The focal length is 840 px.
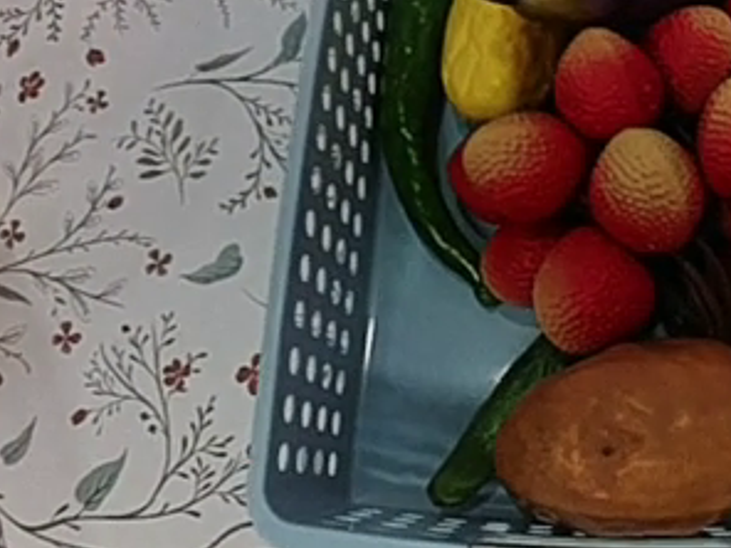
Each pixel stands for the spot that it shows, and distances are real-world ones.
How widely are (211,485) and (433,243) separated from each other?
0.13 meters

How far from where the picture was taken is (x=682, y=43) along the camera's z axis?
259 mm

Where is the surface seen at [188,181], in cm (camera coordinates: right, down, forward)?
(-7.8, -4.0, 36.5)

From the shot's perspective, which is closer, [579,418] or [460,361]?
[579,418]

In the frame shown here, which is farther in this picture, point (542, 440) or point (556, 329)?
point (556, 329)

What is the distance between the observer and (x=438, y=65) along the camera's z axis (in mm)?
325

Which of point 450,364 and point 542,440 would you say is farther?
point 450,364

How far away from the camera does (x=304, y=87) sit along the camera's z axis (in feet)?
0.88

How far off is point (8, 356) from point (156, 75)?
0.489 ft

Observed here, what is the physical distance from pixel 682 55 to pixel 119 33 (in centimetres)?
27.2

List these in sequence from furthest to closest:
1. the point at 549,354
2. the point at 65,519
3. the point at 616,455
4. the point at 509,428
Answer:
the point at 65,519, the point at 549,354, the point at 509,428, the point at 616,455

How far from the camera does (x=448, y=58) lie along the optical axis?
309 mm

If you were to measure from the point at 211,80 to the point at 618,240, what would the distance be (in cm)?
21.1

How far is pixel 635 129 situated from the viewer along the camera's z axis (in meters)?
0.24

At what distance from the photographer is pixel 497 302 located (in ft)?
1.03

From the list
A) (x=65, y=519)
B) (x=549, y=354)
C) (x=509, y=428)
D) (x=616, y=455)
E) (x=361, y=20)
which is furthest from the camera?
(x=65, y=519)

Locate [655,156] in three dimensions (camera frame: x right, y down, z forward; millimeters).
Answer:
(85, -33, 234)

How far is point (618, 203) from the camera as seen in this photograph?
0.787 feet

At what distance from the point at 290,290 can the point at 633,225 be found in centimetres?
10.5

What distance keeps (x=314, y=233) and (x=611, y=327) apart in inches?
3.89

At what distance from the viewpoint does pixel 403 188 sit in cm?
32.0

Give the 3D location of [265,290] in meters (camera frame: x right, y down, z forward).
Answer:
(-0.041, 0.007, 0.344)

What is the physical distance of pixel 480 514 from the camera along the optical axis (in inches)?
11.34
